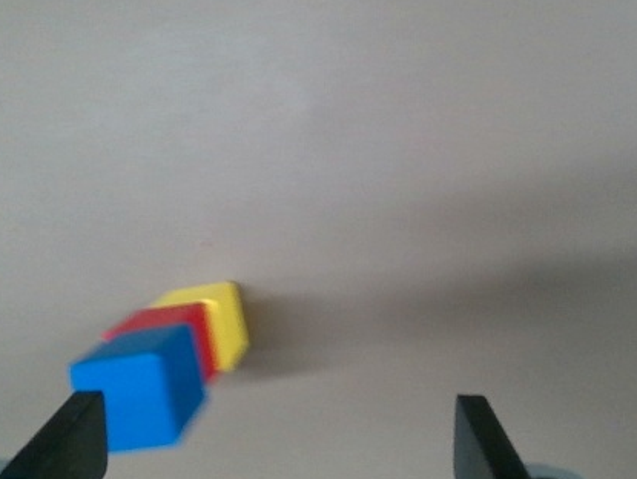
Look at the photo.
whats closer to the camera the blue block at pixel (140,393) or the spot at pixel (191,243)
Use a full sentence.

Between the spot at pixel (191,243) and the blue block at pixel (140,393), the nearer to the camera turns out to be the blue block at pixel (140,393).

Does the gap between the lens and the spot at pixel (231,281) exceed 72 cm? True or false?

false

From where this photo was taken, how far away is the spot at pixel (169,45)? Use a full sentence.

Measured from the camera, the spot at pixel (169,45) is 41.0 cm away.

camera to the spot at pixel (571,232) distance pls
Use a full sentence.

The distance between the camera and the spot at pixel (571,232) comes out to 39.9 cm.

How far away from the viewer does the spot at pixel (542,320) sit? Use a full sentence.

From the viewpoint of this photo, the spot at pixel (542,320) is 41.4 cm away.

